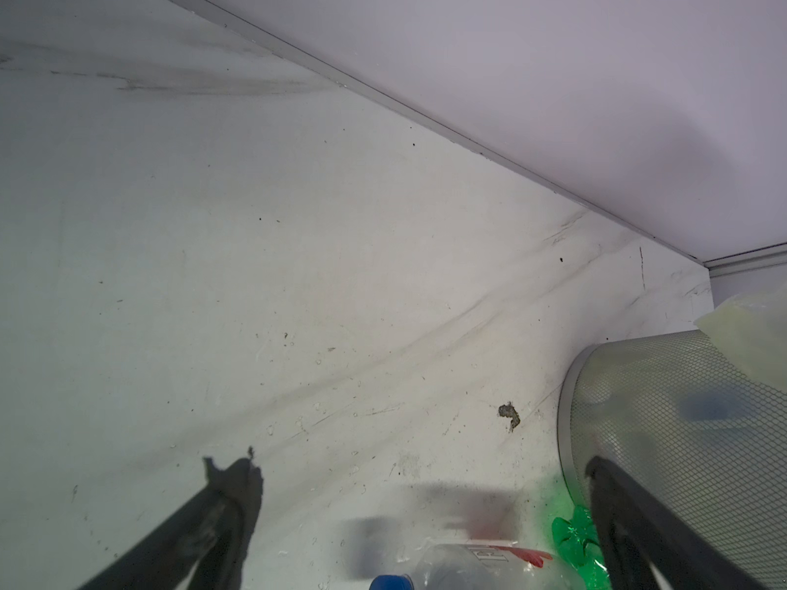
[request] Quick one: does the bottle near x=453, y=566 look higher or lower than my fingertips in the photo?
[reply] The bottle near x=453, y=566 is lower in the photo.
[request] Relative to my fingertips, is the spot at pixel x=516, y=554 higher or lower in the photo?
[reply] In the photo, the spot at pixel x=516, y=554 appears lower than the fingertips.
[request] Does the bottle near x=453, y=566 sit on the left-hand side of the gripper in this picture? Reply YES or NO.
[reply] NO.
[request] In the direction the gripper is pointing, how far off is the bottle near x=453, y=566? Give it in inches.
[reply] Roughly 3.3 inches ahead of the tips.
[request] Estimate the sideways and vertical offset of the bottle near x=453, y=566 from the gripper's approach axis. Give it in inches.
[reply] Shift 0.8 inches to the right and 8.8 inches down.
